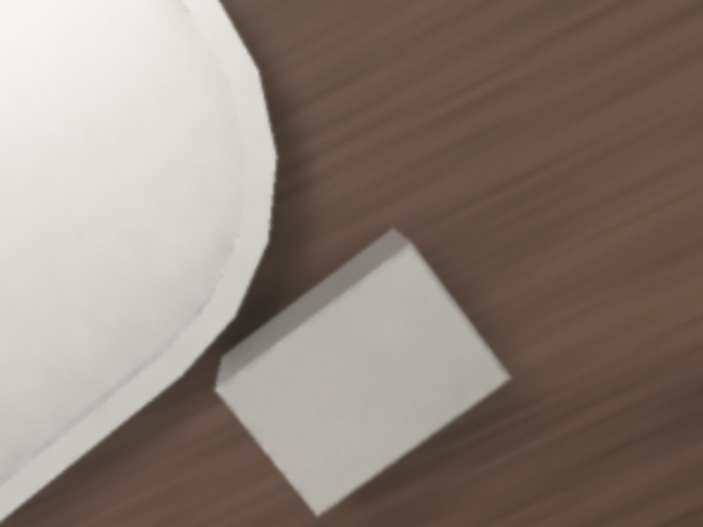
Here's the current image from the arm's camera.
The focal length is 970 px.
**Question:** whats closer to the camera the point at column 623, row 468 or the block near column 357, row 371
**Answer:** The block near column 357, row 371.

**Question:** i need the depth for the point at column 530, row 164
**Answer:** ~6.8 inches.

**Question:** How far off is the point at column 205, row 319 from whoever took this picture?
**Answer:** ~6.2 inches.

**Question:** Estimate depth: the point at column 478, row 167.
**Answer:** ~6.8 inches.

**Question:** depth from camera for the point at column 457, row 504
**Answer:** ~7.1 inches.

**Question:** Quick one: depth of the point at column 136, row 89?
**Answer:** ~6.4 inches.

**Question:** Please tell me the depth of the point at column 321, row 395 as seen from the camera.
**Answer:** ~5.9 inches.

**Question:** The point at column 205, row 319 to the block near column 357, row 371, how far?
**Answer:** ~1.0 inches.

